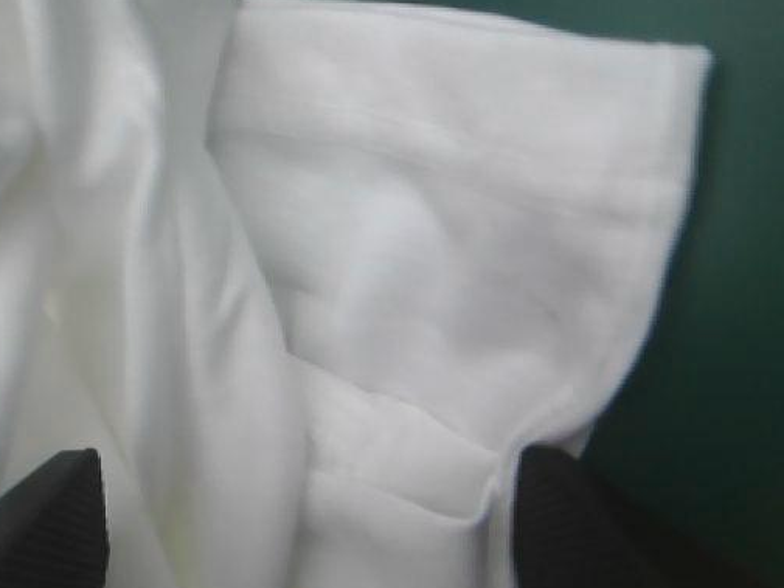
Q: what in-plane offset gets the end effector aligned with the cloth @ column 305, row 259 in the wrist cam view
In centimetres, please. No need to be exact. Just the number. Count right and down as positive.
A: [0, -3]
Q: How far forward along the tool axis does the cloth @ column 305, row 259 sit relative to the gripper's fingertips (centimetres)? No need to be exact. Just the number.
A: 3
